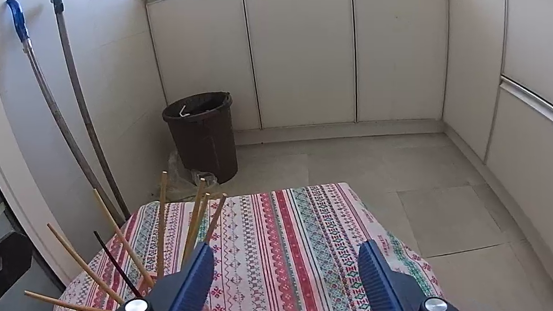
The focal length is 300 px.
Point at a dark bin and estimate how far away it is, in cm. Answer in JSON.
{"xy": [199, 121], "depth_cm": 94.1}
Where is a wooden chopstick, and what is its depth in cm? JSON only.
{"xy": [50, 301], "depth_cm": 18.9}
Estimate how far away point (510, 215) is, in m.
0.78
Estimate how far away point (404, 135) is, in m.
1.27
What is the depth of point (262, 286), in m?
0.40
